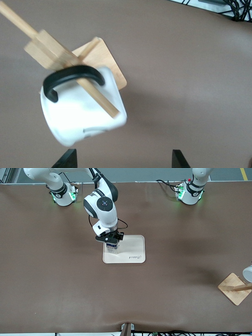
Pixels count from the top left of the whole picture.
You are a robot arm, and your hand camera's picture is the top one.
[request] Are my fingertips within 4cm of the cup at (81,105)?
[reply] Nope
